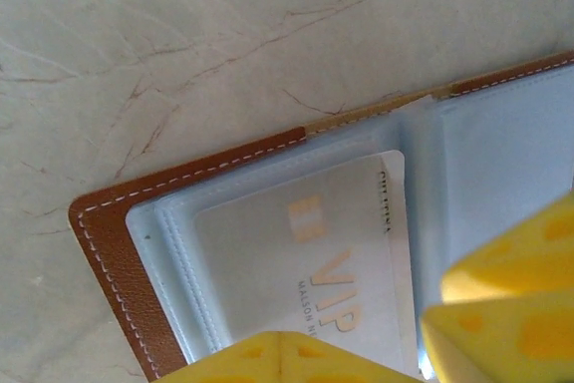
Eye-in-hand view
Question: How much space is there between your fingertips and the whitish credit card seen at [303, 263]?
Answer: 0.024 m

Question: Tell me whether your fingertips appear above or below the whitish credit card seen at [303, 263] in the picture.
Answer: below

